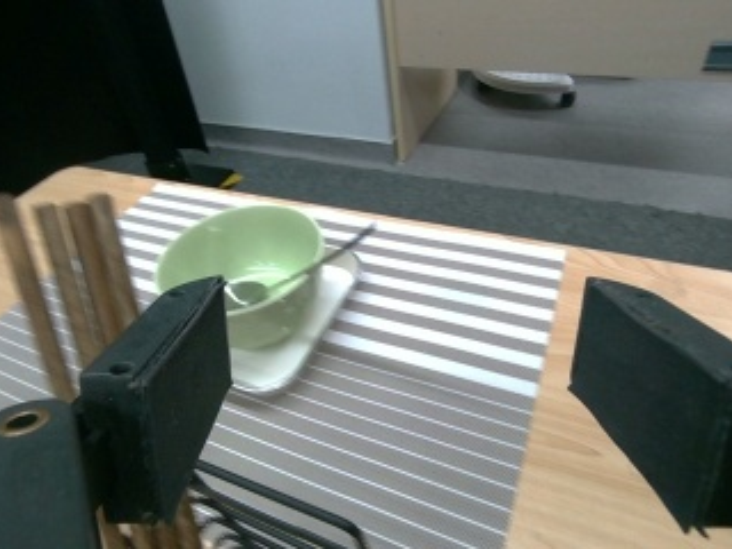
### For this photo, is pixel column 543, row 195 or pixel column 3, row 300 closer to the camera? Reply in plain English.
Pixel column 3, row 300 is closer to the camera.

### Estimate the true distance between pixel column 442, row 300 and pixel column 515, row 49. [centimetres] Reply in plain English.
Somewhere around 115 cm.

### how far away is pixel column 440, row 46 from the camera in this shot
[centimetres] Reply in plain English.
Approximately 138 cm.

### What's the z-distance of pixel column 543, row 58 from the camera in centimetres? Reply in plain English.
I'd say 129 cm.

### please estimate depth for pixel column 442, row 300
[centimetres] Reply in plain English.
About 39 cm from the camera.

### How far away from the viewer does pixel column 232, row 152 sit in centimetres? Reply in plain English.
Depth: 191 cm.

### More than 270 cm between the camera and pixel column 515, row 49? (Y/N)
N

